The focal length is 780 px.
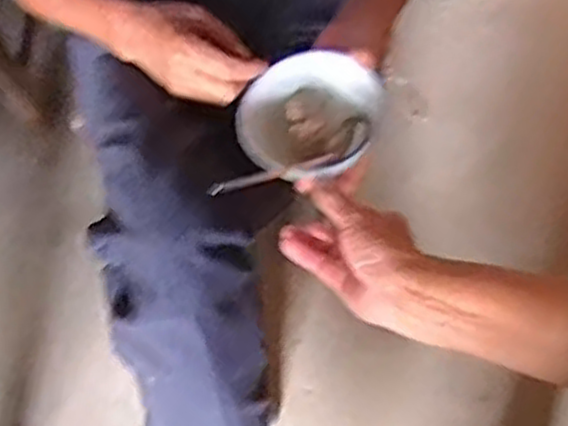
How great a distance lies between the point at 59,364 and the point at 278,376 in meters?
0.36

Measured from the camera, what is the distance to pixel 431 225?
1422 mm

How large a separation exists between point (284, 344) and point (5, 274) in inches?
19.83

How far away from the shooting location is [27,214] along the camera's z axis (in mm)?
1384

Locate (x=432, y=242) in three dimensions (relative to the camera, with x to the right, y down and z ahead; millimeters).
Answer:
(273, 54, 1414)

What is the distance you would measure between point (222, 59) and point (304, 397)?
24.97 inches

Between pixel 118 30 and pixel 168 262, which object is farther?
pixel 118 30

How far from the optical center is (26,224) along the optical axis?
4.519 feet

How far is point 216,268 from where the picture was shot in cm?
71.6

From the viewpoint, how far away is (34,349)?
1.29m

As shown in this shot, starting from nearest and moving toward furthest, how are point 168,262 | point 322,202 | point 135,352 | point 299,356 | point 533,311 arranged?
point 533,311, point 322,202, point 168,262, point 135,352, point 299,356

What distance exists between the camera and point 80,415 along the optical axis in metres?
1.25

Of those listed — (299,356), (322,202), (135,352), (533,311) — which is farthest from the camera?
(299,356)

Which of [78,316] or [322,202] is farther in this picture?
[78,316]

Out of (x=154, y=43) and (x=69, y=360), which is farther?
(x=69, y=360)

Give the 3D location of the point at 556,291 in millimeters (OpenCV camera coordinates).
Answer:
(155, 44, 433)

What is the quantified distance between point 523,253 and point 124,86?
2.907ft

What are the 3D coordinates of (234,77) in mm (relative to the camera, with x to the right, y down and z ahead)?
(-46, -128, 751)

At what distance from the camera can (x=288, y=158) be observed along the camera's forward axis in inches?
25.17

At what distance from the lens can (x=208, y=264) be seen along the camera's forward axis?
2.328 ft

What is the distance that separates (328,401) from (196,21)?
2.177ft

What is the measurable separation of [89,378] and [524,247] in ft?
2.63

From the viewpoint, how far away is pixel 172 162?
0.81 m
